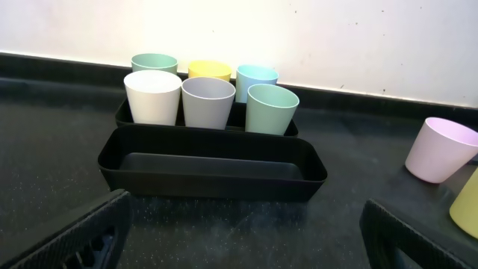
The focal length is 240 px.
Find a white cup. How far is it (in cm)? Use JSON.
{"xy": [153, 85], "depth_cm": 36.6}
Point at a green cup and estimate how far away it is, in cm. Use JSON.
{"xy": [272, 107], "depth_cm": 34.3}
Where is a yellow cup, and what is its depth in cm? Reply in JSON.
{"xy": [203, 68], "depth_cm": 46.0}
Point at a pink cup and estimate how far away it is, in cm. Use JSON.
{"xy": [444, 149], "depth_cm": 35.8}
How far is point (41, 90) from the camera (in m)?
0.462
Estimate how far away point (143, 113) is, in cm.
33.9
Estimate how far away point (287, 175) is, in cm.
35.5
